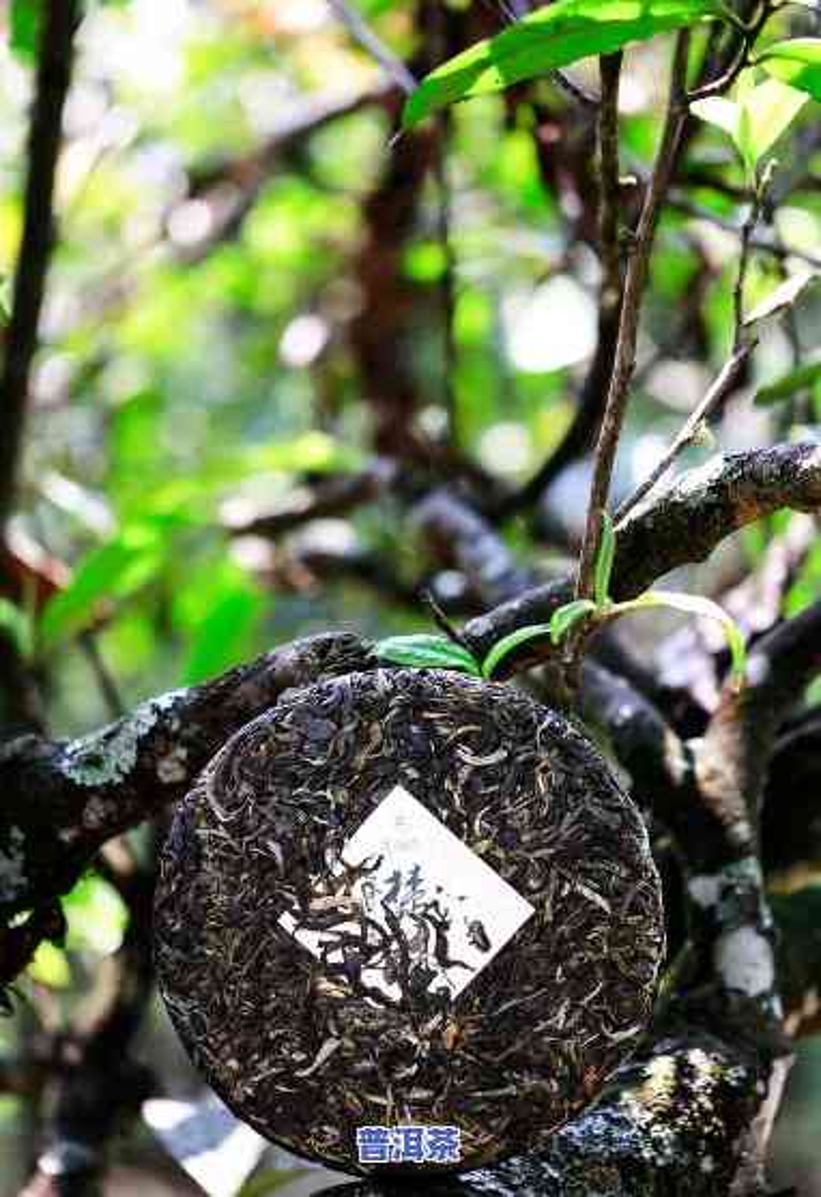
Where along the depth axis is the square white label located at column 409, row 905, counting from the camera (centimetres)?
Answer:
Its depth is about 101.3 cm.
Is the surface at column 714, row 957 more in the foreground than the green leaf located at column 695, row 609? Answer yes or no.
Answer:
no
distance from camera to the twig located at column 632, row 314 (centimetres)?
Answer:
Approximately 101.8 cm.
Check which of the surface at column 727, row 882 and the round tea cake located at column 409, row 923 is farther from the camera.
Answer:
The surface at column 727, row 882 is deeper.
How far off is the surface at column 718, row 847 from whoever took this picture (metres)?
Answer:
The depth is 1.353 m.
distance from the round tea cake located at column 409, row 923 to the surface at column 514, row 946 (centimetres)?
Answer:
Close to 4.3 cm.
